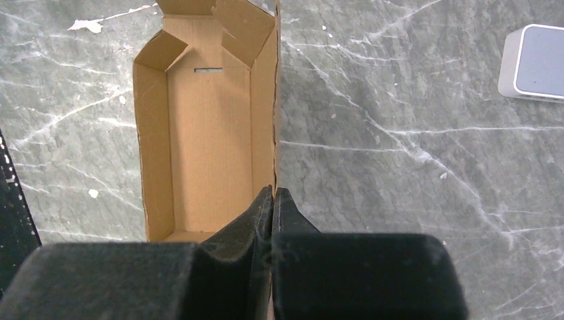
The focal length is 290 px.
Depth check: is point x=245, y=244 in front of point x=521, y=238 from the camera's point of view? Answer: yep
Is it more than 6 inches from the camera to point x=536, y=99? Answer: yep
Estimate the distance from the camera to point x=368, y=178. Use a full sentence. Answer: The camera's distance to point x=368, y=178 comes out to 12.5 inches.
